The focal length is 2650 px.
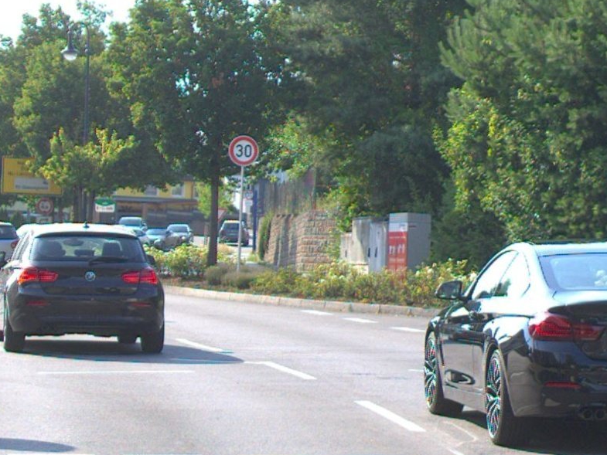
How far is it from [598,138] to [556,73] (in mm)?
2335

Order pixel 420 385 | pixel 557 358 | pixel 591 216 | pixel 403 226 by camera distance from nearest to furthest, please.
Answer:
pixel 557 358 < pixel 420 385 < pixel 591 216 < pixel 403 226

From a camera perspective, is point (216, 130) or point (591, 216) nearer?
point (591, 216)

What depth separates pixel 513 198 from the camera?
4713 cm

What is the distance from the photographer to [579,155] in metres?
45.1

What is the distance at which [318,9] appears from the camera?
188 ft

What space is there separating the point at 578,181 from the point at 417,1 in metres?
11.2

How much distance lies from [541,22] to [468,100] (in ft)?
33.4

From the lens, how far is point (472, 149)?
49116 mm

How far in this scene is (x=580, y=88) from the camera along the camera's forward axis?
1775 inches

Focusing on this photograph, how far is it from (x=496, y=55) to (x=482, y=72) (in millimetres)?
743

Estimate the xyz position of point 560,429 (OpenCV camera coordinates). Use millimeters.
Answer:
(1668, 1302, 17234)

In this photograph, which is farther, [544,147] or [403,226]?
[403,226]

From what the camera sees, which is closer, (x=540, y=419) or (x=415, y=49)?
(x=540, y=419)

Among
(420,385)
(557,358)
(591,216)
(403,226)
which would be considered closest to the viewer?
(557,358)

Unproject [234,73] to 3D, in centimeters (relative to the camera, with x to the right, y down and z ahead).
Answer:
(-142, -320, 5502)

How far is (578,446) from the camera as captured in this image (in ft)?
59.0

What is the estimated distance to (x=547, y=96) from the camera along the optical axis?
4592 centimetres

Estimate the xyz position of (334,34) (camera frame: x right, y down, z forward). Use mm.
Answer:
(678, -4171, 57590)

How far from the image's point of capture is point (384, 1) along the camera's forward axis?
56.4 m

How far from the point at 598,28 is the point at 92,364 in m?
20.7

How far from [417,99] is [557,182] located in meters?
10.4

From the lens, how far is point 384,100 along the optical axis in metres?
55.3
